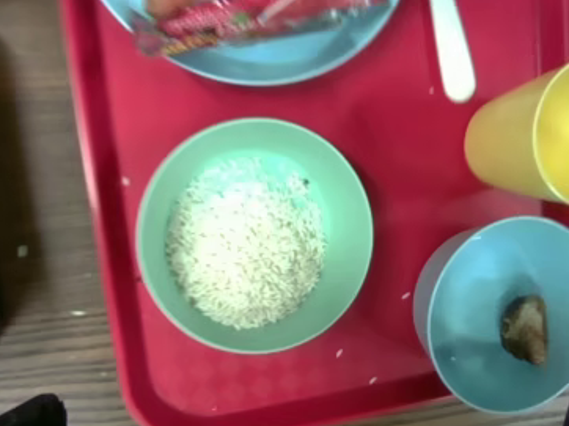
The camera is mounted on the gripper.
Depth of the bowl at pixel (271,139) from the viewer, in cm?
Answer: About 26.8 cm from the camera.
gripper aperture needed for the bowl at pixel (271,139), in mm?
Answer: Close to 119 mm.
